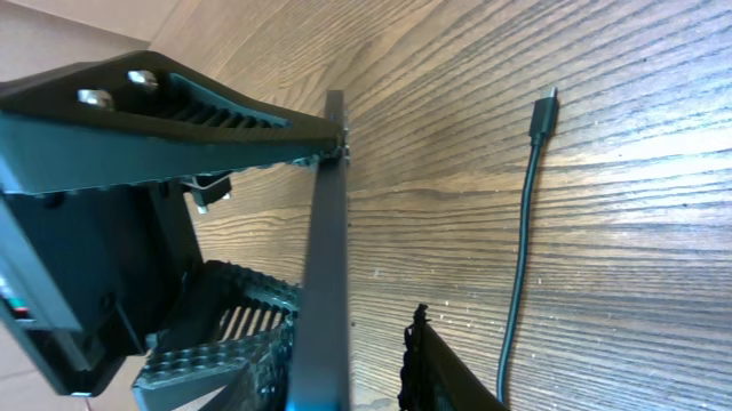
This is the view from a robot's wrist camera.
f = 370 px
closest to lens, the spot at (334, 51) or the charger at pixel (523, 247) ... The charger at pixel (523, 247).
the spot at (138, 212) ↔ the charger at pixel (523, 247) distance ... 188 millimetres.
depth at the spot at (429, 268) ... 258 millimetres.
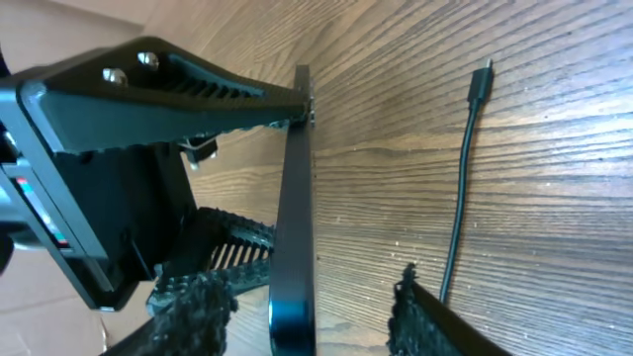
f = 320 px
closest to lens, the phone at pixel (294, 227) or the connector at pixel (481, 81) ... The phone.
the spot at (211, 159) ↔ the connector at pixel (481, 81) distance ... 413 millimetres.
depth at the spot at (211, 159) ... 511 millimetres.
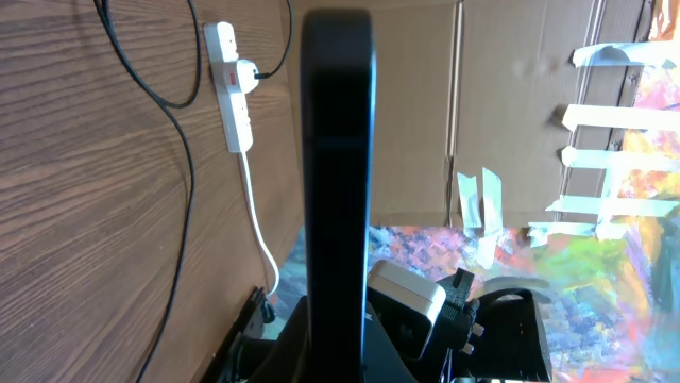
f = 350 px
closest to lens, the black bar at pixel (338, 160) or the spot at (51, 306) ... The black bar at pixel (338, 160).
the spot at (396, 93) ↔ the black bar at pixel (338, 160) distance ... 905 millimetres.
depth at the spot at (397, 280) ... 185 millimetres.
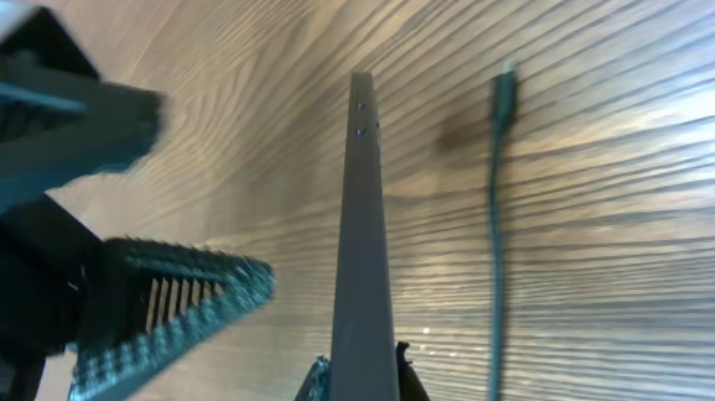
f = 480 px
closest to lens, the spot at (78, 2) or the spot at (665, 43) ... The spot at (665, 43).
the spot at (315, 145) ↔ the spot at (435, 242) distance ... 110 millimetres.
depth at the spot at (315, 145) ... 313 millimetres.
